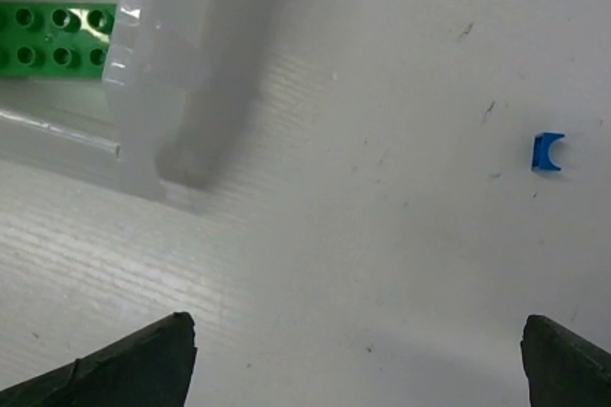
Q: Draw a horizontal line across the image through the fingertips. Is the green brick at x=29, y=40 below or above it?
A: Above
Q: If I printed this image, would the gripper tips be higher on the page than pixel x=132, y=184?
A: No
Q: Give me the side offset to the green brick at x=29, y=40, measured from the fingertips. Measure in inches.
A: Left: 5.8 inches
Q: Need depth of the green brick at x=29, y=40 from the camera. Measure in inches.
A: ~9.8 inches
